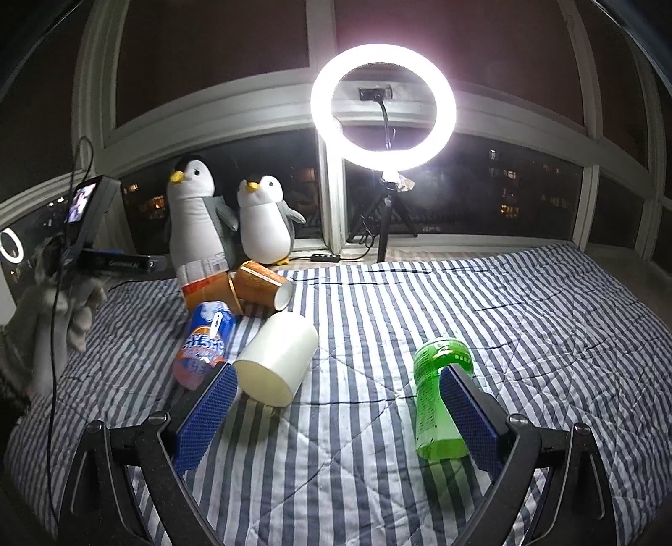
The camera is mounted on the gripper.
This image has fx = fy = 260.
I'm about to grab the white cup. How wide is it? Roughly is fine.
7cm

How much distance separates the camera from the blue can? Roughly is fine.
30cm

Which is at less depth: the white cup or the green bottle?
the green bottle

